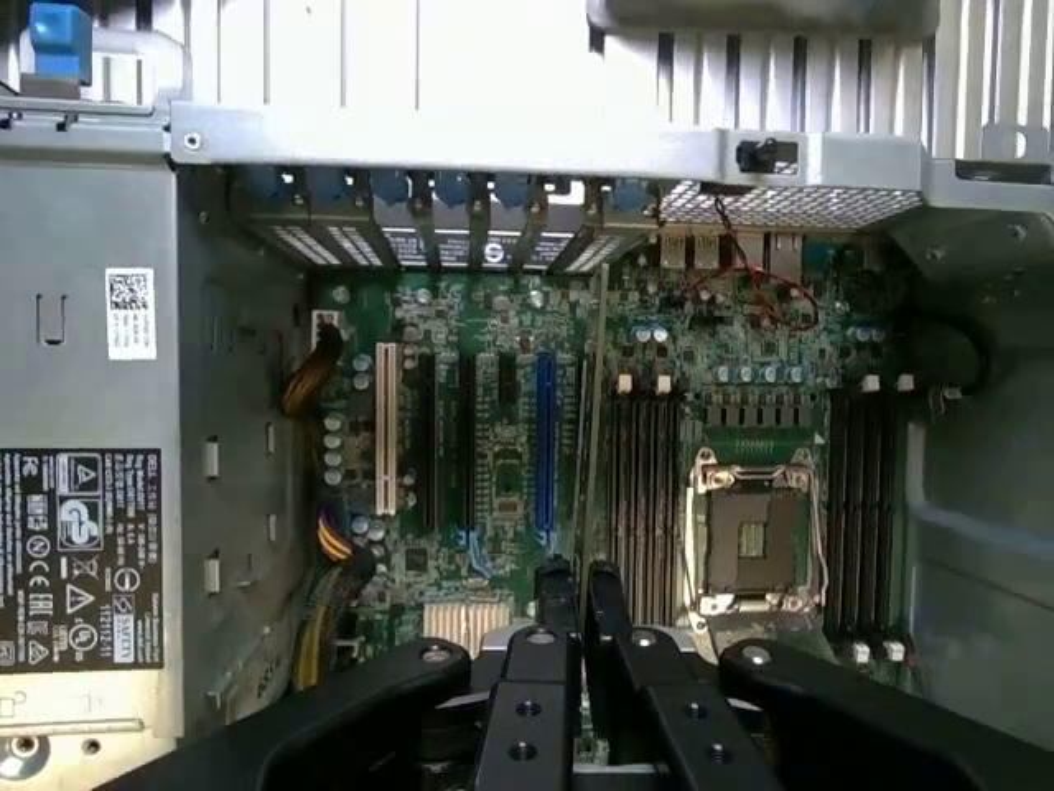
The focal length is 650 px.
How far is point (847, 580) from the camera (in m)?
0.359
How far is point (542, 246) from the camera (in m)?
0.275
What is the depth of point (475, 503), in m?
0.340
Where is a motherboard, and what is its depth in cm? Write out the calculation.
Position in the image: (631, 412)
Opposite edges: (318, 461), (830, 420)
Size in the image = √((830 − 318)² + (461 − 420)²) = 514 px
Real size ≈ 27.6 cm
Distance = focal length × real size / size in the image = 650 × 27.6 / 514 = 34.9 cm
